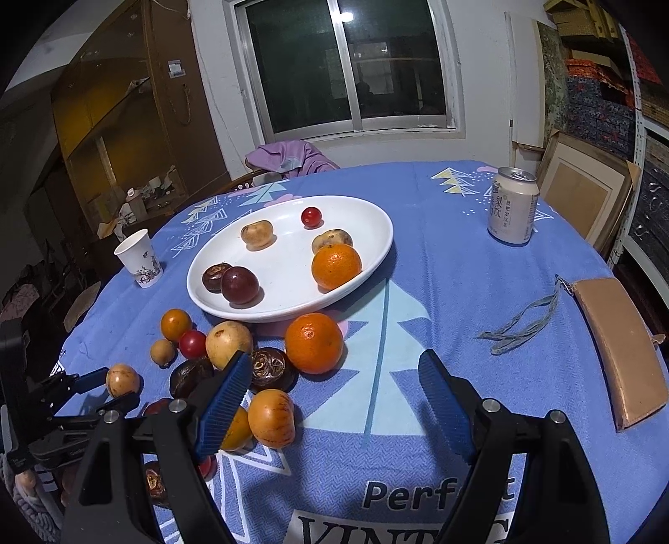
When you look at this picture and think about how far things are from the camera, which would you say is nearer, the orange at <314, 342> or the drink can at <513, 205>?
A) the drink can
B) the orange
B) the orange
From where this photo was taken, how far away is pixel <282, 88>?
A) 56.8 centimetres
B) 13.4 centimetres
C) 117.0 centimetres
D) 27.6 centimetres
C) 117.0 centimetres
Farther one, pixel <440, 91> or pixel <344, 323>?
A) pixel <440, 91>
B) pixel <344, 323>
A) pixel <440, 91>
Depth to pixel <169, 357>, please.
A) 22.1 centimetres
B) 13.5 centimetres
A) 22.1 centimetres
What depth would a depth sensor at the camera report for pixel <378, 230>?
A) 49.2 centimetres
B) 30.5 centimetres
B) 30.5 centimetres
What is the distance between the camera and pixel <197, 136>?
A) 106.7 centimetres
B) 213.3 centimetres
A) 106.7 centimetres
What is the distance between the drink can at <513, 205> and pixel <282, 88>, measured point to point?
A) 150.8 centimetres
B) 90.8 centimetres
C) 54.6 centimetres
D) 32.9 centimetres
A) 150.8 centimetres
